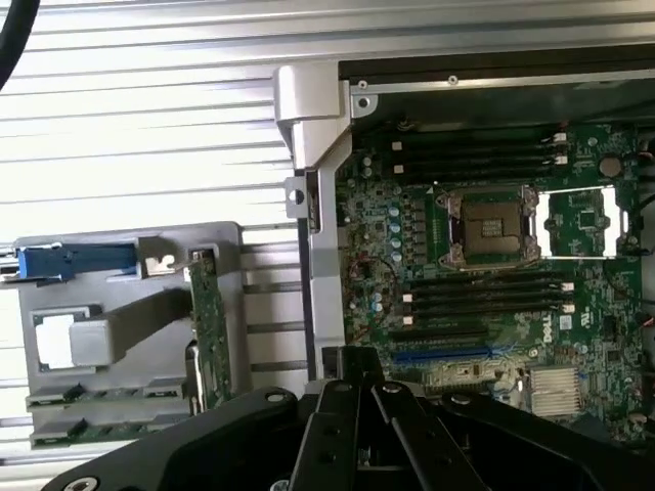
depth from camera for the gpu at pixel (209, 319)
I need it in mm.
336 millimetres
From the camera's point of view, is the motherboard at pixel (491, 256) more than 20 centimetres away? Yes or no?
yes
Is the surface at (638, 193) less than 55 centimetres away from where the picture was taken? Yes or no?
yes
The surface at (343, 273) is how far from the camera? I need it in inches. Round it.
15 inches
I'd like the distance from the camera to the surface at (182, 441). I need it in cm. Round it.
8 centimetres
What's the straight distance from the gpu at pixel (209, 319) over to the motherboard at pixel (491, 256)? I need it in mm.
259 millimetres
